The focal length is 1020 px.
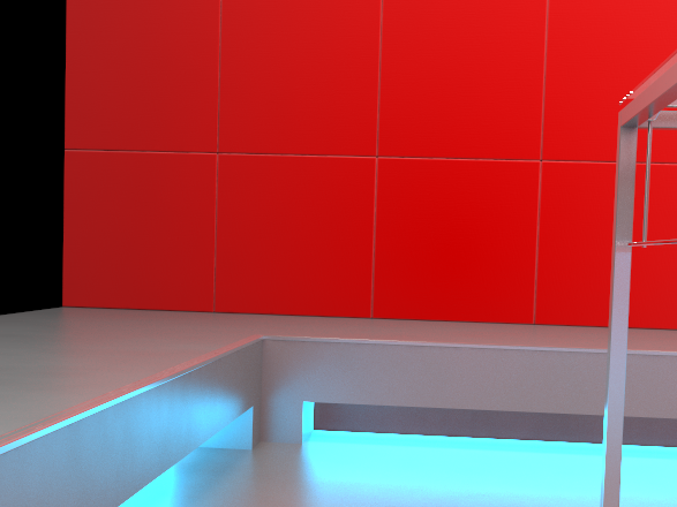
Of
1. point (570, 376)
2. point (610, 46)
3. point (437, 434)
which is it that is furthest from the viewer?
point (610, 46)

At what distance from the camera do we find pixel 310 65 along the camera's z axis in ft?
10.5

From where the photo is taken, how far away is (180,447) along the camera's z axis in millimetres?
1683

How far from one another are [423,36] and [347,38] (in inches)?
9.2

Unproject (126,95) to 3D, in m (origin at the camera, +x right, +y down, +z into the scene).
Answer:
(-0.67, -0.50, 3.26)

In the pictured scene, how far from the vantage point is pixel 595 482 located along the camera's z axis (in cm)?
206

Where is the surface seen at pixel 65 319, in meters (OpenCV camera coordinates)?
(-0.73, 0.18, 2.74)

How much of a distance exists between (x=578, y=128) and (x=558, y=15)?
1.12ft

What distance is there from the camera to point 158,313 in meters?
3.09

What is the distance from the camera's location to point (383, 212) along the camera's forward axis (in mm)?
3168

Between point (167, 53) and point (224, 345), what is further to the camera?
point (167, 53)

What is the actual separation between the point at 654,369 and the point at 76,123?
6.39ft

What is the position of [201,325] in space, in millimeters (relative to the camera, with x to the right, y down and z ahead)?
(-360, 190, 2684)

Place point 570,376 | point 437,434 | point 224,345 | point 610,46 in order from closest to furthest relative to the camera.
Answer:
point 224,345 < point 570,376 < point 437,434 < point 610,46

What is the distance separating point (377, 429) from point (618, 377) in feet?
3.73

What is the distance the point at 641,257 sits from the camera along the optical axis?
3081 millimetres

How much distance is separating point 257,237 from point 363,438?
3.09 ft

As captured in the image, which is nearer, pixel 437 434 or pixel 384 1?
pixel 437 434

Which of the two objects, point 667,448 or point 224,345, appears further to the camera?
point 667,448

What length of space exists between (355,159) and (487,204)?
1.40 ft

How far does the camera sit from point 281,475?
6.71ft

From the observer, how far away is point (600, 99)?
3097 millimetres

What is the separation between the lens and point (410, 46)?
10.4ft
